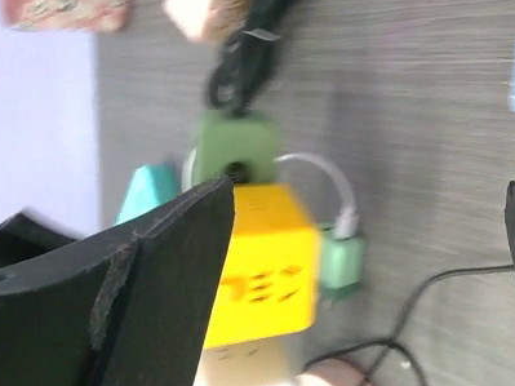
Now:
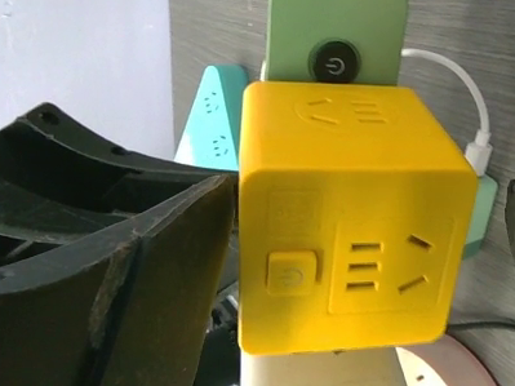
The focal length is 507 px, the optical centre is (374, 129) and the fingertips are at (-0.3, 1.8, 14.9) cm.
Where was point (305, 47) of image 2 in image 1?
[218, 167]
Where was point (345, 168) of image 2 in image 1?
[244, 236]
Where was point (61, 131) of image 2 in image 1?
[34, 234]
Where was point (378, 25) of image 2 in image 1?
[262, 150]
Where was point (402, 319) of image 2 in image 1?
[283, 318]
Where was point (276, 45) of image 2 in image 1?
[201, 167]
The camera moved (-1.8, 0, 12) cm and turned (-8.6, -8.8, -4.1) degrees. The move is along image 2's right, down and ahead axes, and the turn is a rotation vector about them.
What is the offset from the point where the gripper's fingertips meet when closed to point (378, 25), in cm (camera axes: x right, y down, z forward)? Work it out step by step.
In image 1: (262, 150)
Lens distortion: small
Corrected for the turn = (262, 150) rotated by (8.6, 8.8, 4.1) degrees = (343, 69)
Parallax in y = 69 - 25 = 44 px
Pixels from centre = 69 - 129 = -60 px
Depth = (focal length · move down - pixels from centre · move ahead) / parallax = (507 · 0 - (-60) · 12) / 44 = (0 - (-720)) / 44 = 720 / 44 = 16.4 cm
Right of the camera = (x - centre x) · depth / focal length = (378 - 374) · 16.4 / 507 = 0.1 cm
Down from the camera = (y - centre y) · depth / focal length = (25 - 129) · 16.4 / 507 = -3.4 cm
Offset = (right, down, depth) - fingertips = (0.1, -3.4, 16.4) - (-0.3, 1.8, 14.9) = (0.4, -5.2, 1.5) cm
Between the fingers? no
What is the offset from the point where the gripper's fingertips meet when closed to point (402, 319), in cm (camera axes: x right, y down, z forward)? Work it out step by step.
In image 1: (283, 318)
Lens distortion: small
Corrected for the turn = (283, 318) rotated by (8.6, 8.8, 4.1) degrees = (354, 229)
Parallax in y = 229 - 319 = -90 px
Pixels from centre = 229 - 129 = 100 px
Depth = (focal length · move down - pixels from centre · move ahead) / parallax = (507 · 0 - 100 · 12) / (-90) = (0 - 1200) / (-90) = -1200 / (-90) = 13.3 cm
Right of the camera = (x - centre x) · depth / focal length = (402 - 374) · 13.3 / 507 = 0.7 cm
Down from the camera = (y - centre y) · depth / focal length = (319 - 129) · 13.3 / 507 = 5.0 cm
Offset = (right, down, depth) - fingertips = (0.7, 5.0, 13.3) - (-0.3, 1.8, 14.9) = (1.0, 3.2, -1.6) cm
Between the fingers? maybe
